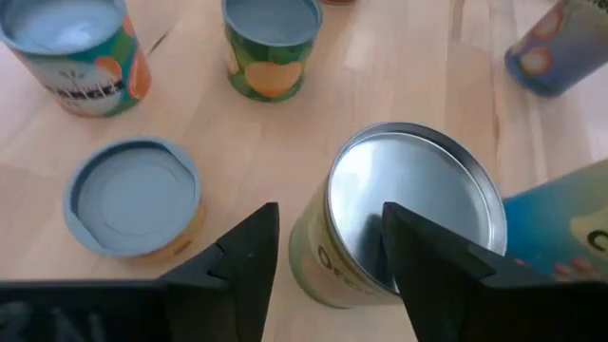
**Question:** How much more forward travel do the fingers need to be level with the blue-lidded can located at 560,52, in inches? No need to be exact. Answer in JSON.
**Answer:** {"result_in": 7}

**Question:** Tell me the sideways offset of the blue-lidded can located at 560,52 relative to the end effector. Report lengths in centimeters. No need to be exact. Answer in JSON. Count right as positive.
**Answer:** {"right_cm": 21}

